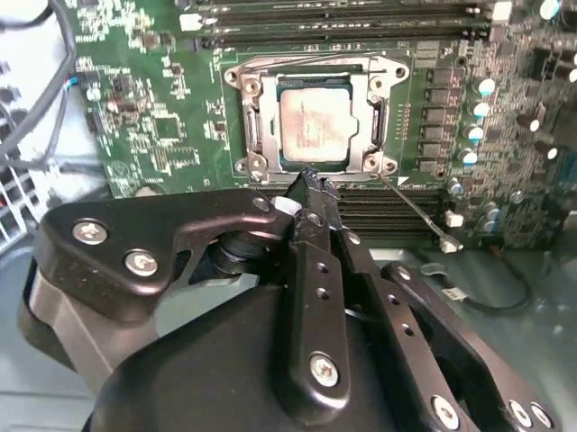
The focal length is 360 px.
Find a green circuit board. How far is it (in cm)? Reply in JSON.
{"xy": [165, 67], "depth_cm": 20.5}
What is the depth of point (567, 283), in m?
0.188
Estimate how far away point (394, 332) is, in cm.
7.9
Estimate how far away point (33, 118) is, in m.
0.178
